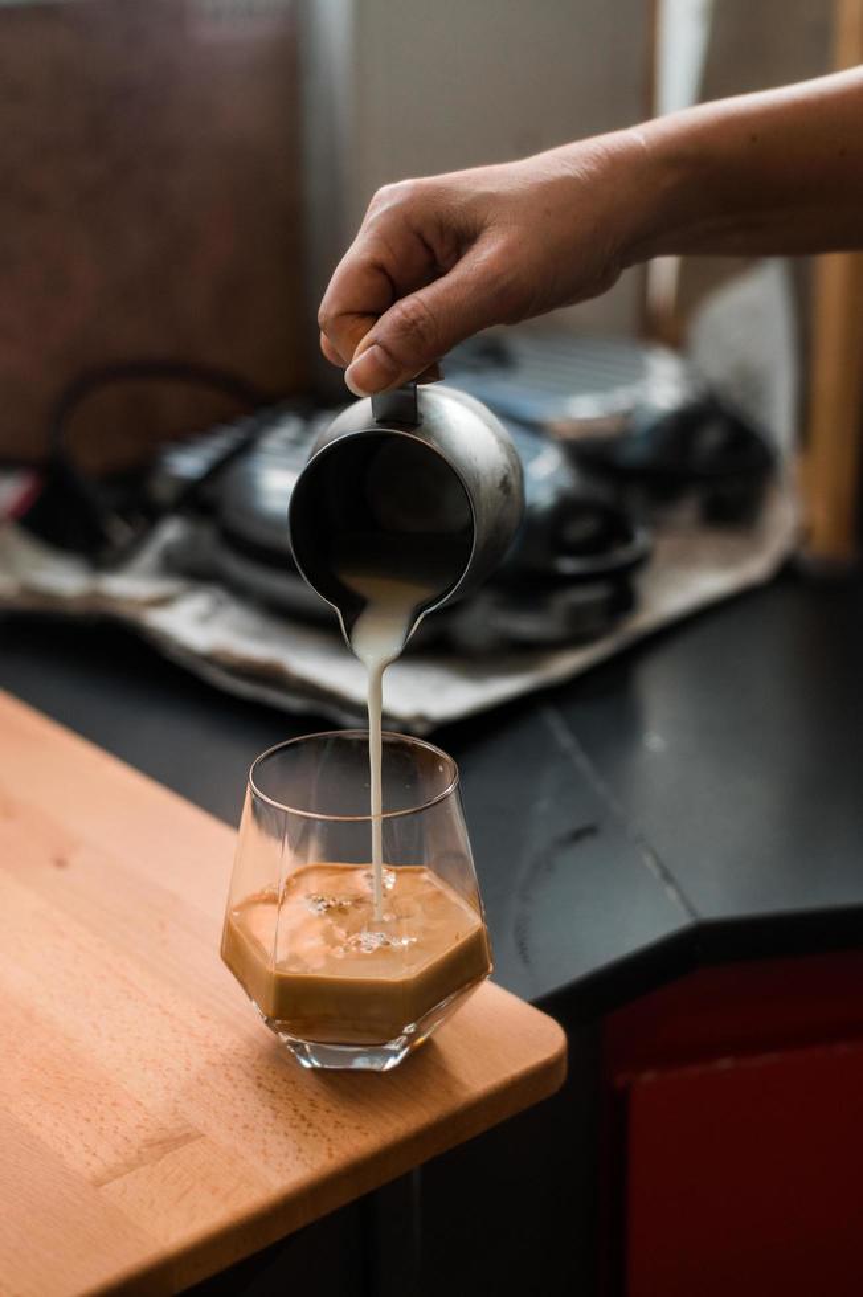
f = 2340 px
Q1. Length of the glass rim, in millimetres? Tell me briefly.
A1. Along its longest axis, the glass rim measures 64 mm.

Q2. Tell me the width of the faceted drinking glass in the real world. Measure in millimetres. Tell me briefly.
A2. The true width of the faceted drinking glass is 73 mm.

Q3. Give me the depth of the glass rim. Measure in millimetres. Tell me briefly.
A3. The camera sees the glass rim at a depth of 711 mm.

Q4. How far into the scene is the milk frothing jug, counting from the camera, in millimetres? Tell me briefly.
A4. From the viewpoint of this photo, the milk frothing jug is 735 mm away.

